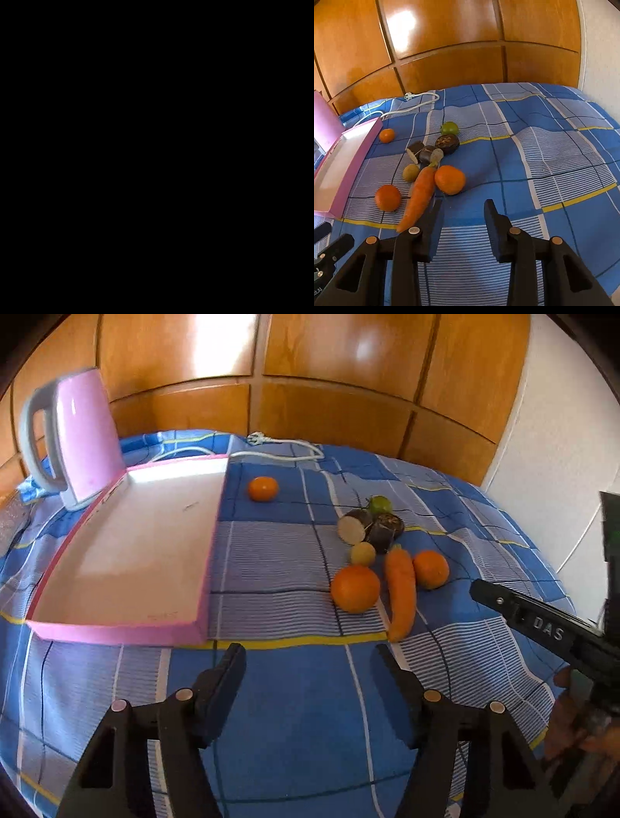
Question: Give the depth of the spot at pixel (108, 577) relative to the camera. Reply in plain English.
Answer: The range from the camera to the spot at pixel (108, 577) is 0.169 meters.

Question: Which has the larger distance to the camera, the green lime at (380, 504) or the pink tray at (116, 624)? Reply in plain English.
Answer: Out of the green lime at (380, 504) and the pink tray at (116, 624), the one further from the camera is the green lime.

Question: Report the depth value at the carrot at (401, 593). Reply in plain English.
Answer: The carrot at (401, 593) lies at roughly 0.191 meters from the camera.

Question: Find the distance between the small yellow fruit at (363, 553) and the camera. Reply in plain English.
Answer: The distance between the lens and the small yellow fruit at (363, 553) is 0.221 meters.

